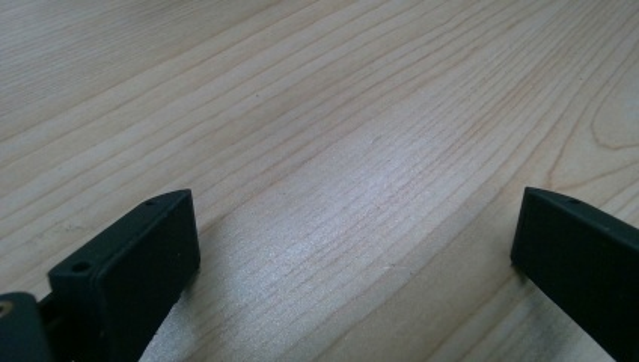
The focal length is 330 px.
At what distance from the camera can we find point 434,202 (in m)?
0.117

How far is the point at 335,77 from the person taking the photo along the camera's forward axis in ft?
0.459

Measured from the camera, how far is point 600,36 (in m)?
0.155

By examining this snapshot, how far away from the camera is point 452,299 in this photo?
0.335ft

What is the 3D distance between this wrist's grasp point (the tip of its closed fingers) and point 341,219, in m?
0.006

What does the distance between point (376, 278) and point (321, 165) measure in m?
0.045

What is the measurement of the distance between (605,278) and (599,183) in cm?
7.8

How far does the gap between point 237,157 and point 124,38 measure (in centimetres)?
8.5

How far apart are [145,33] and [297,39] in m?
0.071

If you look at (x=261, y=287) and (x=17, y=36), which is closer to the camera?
(x=261, y=287)

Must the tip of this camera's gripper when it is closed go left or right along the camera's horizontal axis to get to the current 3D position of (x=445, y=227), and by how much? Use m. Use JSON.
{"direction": "right", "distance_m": 0.034}

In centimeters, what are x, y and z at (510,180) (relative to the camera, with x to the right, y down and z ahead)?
(7.1, 0.0, 12.1)

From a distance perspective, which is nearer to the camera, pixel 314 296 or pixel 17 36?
pixel 314 296

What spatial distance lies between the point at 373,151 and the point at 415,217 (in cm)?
3.0

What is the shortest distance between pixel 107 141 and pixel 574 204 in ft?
0.499

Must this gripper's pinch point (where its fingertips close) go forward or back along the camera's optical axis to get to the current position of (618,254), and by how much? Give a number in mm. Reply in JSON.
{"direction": "back", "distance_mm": 52}

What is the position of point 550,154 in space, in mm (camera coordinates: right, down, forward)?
(89, -10, 126)

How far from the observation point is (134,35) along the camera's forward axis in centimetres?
15.0

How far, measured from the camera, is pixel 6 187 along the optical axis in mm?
118

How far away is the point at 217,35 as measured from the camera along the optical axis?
5.89 inches

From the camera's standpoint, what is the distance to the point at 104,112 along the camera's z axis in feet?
0.437

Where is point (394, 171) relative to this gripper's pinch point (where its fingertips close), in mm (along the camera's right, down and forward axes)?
(18, -11, 9)

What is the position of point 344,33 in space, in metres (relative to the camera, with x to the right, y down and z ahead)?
(0.012, -0.069, 0.154)

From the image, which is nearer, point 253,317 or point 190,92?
point 253,317

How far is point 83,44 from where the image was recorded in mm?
148
